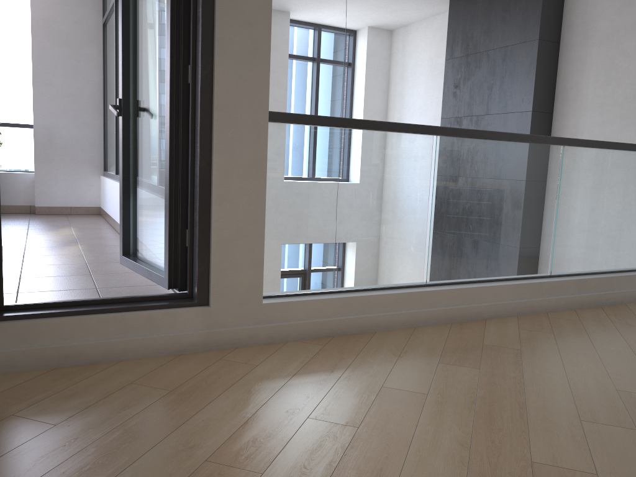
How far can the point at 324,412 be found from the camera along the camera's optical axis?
1.93m

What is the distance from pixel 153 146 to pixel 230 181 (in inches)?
23.8

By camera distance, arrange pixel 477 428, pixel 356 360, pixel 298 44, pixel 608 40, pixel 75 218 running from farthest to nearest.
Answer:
1. pixel 298 44
2. pixel 75 218
3. pixel 608 40
4. pixel 356 360
5. pixel 477 428

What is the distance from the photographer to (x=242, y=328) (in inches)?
101

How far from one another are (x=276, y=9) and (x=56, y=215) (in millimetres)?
4064

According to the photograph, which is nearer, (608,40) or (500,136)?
(500,136)

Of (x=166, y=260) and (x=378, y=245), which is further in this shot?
(x=378, y=245)

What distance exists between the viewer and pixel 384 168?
292 cm

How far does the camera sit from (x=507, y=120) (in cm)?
614

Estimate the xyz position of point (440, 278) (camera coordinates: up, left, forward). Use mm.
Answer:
(-232, -711, 3191)

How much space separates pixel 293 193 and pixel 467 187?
110 centimetres

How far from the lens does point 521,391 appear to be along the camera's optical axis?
2199mm

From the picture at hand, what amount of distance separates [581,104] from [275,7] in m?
4.27

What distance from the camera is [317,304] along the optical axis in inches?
108

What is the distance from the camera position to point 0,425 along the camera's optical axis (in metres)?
1.74

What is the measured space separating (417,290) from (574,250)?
4.37 feet

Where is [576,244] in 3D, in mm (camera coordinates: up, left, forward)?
(-39, -1719, 3668)

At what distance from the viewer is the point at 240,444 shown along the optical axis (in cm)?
169

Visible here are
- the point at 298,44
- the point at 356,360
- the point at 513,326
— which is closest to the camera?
the point at 356,360

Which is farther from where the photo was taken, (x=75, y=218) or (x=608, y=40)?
(x=75, y=218)

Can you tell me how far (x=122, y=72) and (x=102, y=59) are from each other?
439 centimetres

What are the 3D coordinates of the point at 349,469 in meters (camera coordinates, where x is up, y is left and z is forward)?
(-0.66, -0.09, 1.58)

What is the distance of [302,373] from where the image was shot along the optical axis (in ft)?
7.50
